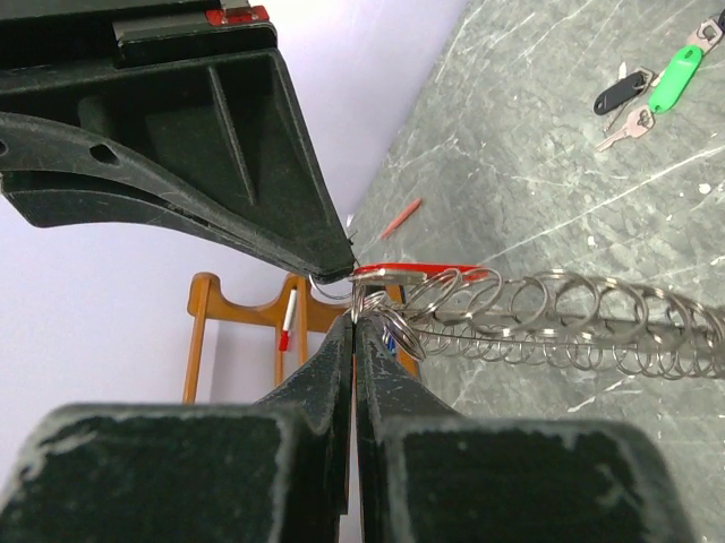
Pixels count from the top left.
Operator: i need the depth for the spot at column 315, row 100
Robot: 828 mm
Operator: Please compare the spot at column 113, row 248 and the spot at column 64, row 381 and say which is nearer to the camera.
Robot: The spot at column 64, row 381
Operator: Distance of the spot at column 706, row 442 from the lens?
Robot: 280 mm
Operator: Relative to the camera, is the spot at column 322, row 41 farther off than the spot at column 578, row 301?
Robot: Yes
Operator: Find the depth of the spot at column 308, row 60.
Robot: 769 mm
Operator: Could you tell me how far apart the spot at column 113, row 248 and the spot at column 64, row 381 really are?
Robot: 247 mm
